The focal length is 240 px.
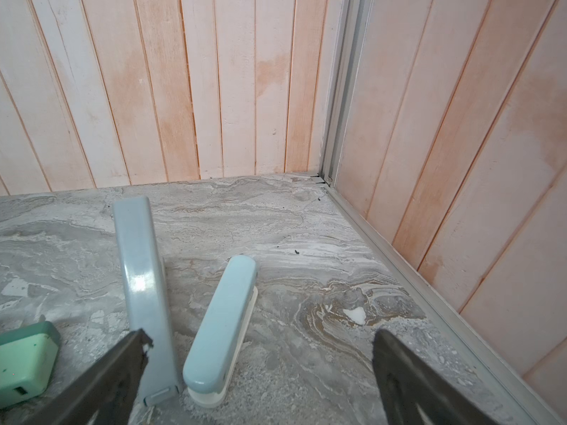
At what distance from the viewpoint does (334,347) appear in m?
0.22

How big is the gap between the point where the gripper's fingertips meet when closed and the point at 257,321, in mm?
143

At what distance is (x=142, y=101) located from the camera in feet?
1.25

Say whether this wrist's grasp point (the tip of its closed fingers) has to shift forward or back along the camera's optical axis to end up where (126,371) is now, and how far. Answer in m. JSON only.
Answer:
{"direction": "back", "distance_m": 0.024}

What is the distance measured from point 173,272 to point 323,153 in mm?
369

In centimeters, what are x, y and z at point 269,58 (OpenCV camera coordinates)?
(-2.6, -24.7, 40.5)

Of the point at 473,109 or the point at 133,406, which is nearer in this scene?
the point at 133,406

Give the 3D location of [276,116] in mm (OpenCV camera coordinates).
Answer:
(-16, -172, 456)

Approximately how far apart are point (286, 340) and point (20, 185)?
52.5 centimetres

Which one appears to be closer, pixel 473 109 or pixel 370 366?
pixel 370 366

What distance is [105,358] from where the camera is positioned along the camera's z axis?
67mm

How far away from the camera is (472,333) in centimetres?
24.6

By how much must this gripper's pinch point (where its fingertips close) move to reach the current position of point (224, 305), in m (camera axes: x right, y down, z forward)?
(-0.039, 0.019, 0.090)

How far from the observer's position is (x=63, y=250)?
11.19 inches

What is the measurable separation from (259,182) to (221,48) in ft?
0.73

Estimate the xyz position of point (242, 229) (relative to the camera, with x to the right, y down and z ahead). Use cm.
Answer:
(-6.2, 2.3, 34.4)

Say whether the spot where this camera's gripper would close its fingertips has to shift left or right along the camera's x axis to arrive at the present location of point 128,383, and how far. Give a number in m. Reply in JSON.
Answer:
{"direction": "left", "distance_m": 0.041}

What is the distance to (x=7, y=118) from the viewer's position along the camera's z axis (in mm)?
339

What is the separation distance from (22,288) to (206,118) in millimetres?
334

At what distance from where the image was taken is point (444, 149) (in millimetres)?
291

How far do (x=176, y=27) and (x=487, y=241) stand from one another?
0.48 m

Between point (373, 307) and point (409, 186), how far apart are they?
6.71 inches

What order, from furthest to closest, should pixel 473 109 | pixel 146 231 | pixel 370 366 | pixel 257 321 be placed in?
pixel 473 109, pixel 257 321, pixel 370 366, pixel 146 231

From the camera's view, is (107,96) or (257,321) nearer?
(257,321)

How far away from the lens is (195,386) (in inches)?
5.97

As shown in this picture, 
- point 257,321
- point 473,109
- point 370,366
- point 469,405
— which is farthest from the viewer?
point 473,109

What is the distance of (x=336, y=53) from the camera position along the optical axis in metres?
0.43
